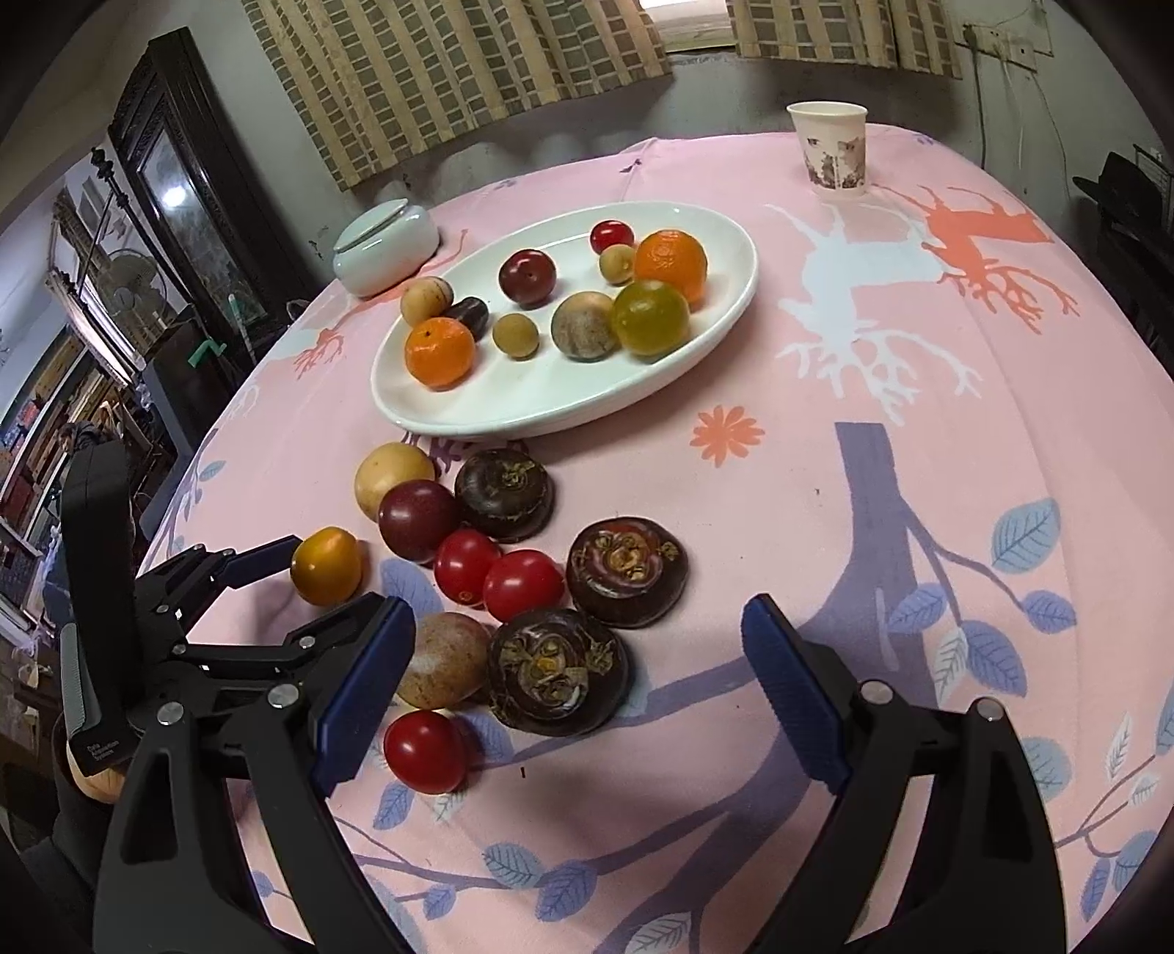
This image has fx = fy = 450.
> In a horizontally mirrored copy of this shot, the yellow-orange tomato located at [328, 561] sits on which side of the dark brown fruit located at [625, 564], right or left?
right
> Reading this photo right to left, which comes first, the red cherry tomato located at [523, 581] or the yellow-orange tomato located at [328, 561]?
the red cherry tomato
